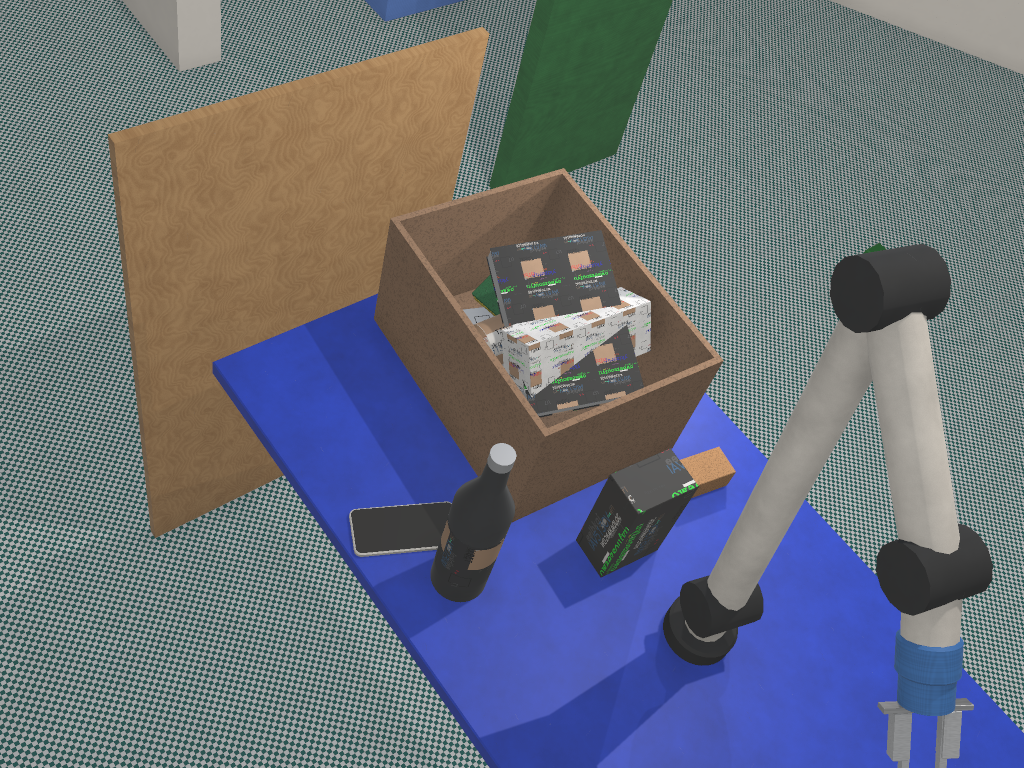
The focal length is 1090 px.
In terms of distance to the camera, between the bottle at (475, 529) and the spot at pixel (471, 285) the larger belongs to the spot at pixel (471, 285).
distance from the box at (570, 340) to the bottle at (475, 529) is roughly 0.32m
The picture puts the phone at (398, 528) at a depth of 1.48m.
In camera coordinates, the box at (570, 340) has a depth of 1.48m.
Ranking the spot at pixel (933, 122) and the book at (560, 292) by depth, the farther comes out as the spot at pixel (933, 122).
